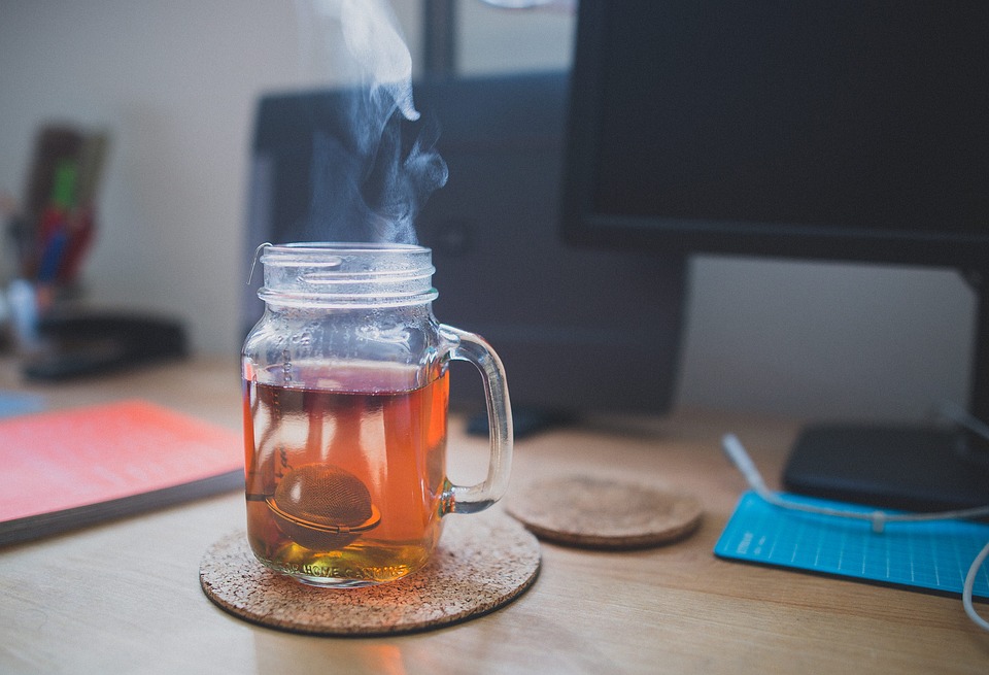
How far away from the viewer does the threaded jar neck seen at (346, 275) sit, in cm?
The threaded jar neck seen at (346, 275) sits about 51.3 centimetres away.
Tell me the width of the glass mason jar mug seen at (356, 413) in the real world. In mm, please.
Best guess: 106 millimetres.
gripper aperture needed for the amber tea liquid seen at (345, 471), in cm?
My estimate is 7.9 centimetres.
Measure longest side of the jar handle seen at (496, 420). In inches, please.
Approximately 2.8 inches.
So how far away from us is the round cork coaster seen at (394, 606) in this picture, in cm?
About 49.2 centimetres.
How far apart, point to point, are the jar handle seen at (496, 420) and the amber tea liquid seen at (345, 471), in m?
Approximately 0.070 metres.
